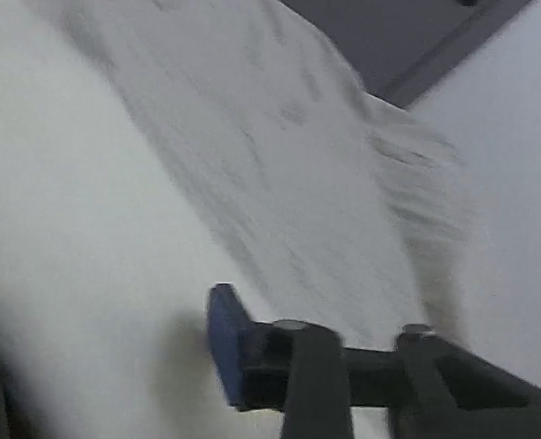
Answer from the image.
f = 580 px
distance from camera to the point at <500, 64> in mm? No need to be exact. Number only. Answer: 1144
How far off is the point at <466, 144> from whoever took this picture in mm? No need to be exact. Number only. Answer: 1168
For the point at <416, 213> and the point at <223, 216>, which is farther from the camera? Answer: point at <416, 213>
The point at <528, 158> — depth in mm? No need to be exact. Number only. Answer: 1098
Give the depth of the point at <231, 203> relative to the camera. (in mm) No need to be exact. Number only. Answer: 286
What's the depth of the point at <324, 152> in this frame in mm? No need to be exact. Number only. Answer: 468
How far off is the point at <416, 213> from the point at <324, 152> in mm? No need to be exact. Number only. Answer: 107
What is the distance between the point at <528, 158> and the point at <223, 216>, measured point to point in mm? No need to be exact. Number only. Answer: 997
